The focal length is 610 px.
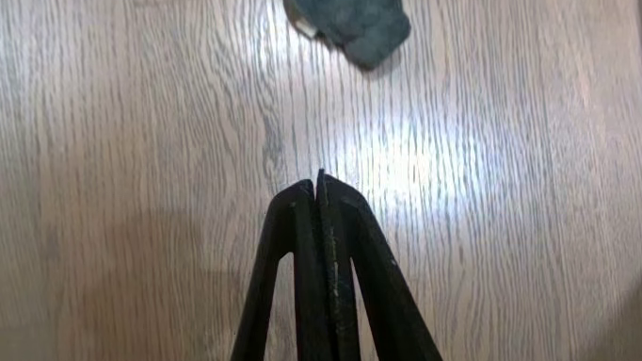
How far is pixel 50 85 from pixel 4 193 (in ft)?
0.382

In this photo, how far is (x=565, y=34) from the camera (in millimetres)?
611

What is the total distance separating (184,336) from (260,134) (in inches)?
8.33

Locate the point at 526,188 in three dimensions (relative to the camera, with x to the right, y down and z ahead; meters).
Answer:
(0.194, 0.007, 0.602)

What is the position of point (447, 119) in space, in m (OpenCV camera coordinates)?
(0.117, -0.059, 0.600)

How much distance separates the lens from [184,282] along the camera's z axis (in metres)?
0.580

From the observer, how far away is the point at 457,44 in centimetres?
60.2

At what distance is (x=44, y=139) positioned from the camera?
577 millimetres

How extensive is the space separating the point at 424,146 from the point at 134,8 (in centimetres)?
31.1

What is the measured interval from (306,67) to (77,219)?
26.8cm

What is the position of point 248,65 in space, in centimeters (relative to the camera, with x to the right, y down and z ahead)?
(-7.3, -11.2, 59.0)

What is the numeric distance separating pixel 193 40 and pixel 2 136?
212mm

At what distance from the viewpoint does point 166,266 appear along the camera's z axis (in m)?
0.580

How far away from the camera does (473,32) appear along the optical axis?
0.604 meters

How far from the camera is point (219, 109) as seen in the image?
58.8 centimetres

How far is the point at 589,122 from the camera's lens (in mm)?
607

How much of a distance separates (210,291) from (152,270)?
0.200ft

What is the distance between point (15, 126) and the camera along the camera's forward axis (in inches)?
22.69
